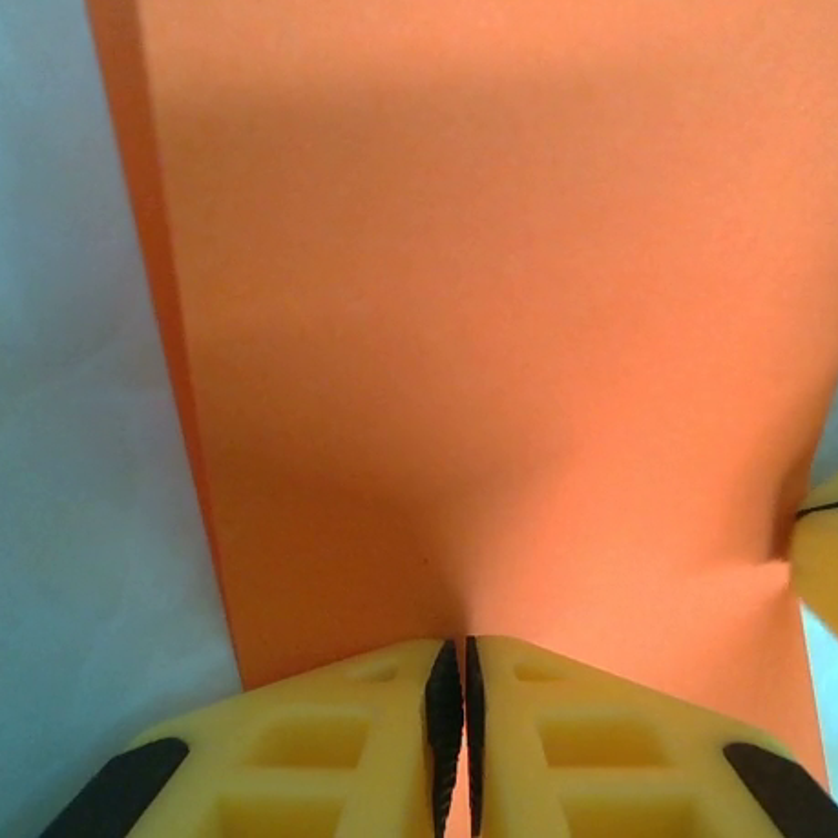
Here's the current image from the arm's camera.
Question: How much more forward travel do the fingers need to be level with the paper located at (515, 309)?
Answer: 14 mm

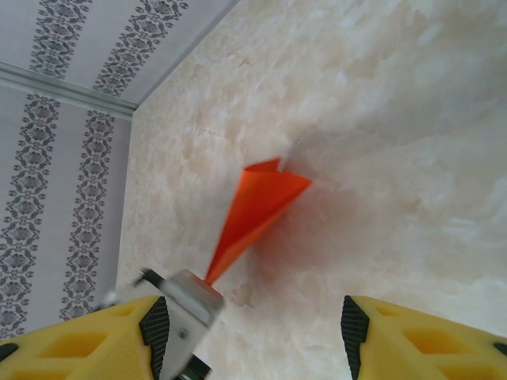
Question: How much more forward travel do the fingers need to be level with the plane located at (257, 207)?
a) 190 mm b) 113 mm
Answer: a

